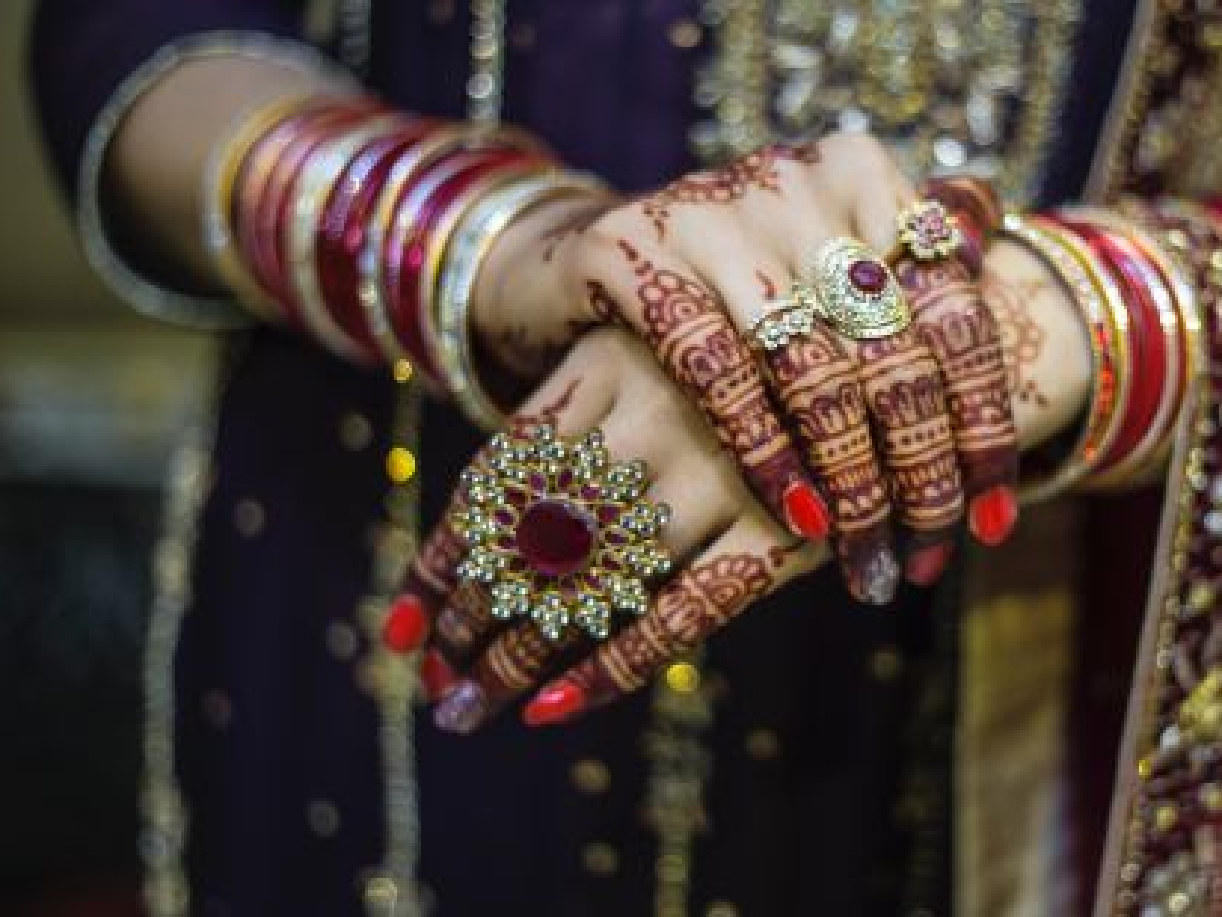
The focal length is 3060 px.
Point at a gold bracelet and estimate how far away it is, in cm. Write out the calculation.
Pixel: (1095, 339)
Edges: (1045, 227), (1084, 473)
Span in pixels = √((1084 − 1045)² + (473 − 227)²) = 249 px
True span ≈ 6.3 cm
Depth = focal length × true span ÷ span in pixels = 3060 × 6.3 ÷ 249 = 77.4 cm
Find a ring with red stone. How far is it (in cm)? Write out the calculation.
Pixel: (559, 532)
Edges: (481, 455), (645, 612)
Span in pixels = √((645 − 481)² + (612 − 455)²) = 227 px
True span ≈ 5.3 cm
Depth = focal length × true span ÷ span in pixels = 3060 × 5.3 ÷ 227 = 71.4 cm
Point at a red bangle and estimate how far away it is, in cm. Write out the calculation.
Pixel: (1137, 342)
Edges: (1107, 232), (1140, 440)
Span in pixels = √((1140 − 1107)² + (440 − 232)²) = 211 px
True span ≈ 5.3 cm
Depth = focal length × true span ÷ span in pixels = 3060 × 5.3 ÷ 211 = 76.9 cm
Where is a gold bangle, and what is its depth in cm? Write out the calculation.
Pixel: (1170, 345)
Edges: (1134, 224), (1155, 464)
Span in pixels = √((1155 − 1134)² + (464 − 224)²) = 241 px
True span ≈ 6.2 cm
Depth = focal length × true span ÷ span in pixels = 3060 × 6.2 ÷ 241 = 78.7 cm
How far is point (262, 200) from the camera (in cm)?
81.6
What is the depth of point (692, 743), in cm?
87.4
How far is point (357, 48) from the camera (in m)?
0.907
